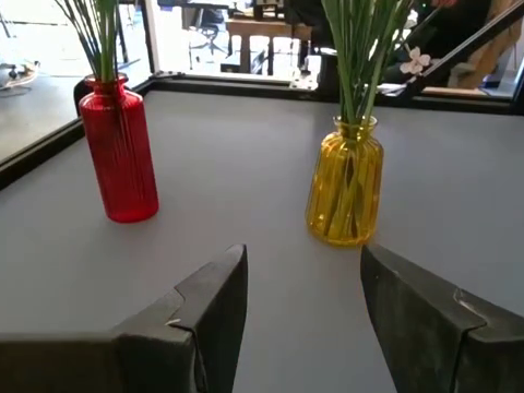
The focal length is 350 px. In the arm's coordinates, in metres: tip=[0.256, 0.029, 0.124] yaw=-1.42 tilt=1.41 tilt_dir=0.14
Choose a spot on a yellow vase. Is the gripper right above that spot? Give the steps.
Yellow vase: pixel (345, 194)
Where the gripper would land: below the image
Gap right in the image ≈ 0.056 m
Gap up in the image ≈ 0.180 m
Image right, in the arm's axes = (cos(yaw), sin(yaw)) = (cos(-1.42), sin(-1.42)) = (0.150, -0.989)
Image up, in the arm's axes = (-sin(yaw), cos(yaw)) = (0.989, 0.150)
Move = gap right * image right + gap up * image up = 0.056 * (0.150, -0.989) + 0.180 * (0.989, 0.150) = (0.186, -0.028) m
Goal = tip + move = (0.256, 0.029) + (0.186, -0.028) = (0.442, 0.001) m
Length of the move = sqrt(0.186^2 + (-0.028)^2) = 0.188 m
Lined up (within 0.02 m)? 0.188 >= 0.02, so no
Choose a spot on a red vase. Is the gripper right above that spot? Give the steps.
Red vase: pixel (111, 107)
Where the gripper would land: below the image
Gap right in the image ≈ -0.144 m
Gap up in the image ≈ 0.210 m
Image right, in the arm's axes = (cos(yaw), sin(yaw)) = (cos(-1.42), sin(-1.42)) = (0.150, -0.989)
Image up, in the arm's axes = (-sin(yaw), cos(yaw)) = (0.989, 0.150)
Move = gap right * image right + gap up * image up = -0.144 * (0.150, -0.989) + 0.210 * (0.989, 0.150) = (0.186, 0.174) m
Goal = tip + move = (0.256, 0.029) + (0.186, 0.174) = (0.442, 0.203) m
Length of the move = sqrt(0.186^2 + 0.174^2) = 0.255 m
Lined up (within 0.02 m)? 0.255 >= 0.02, so no
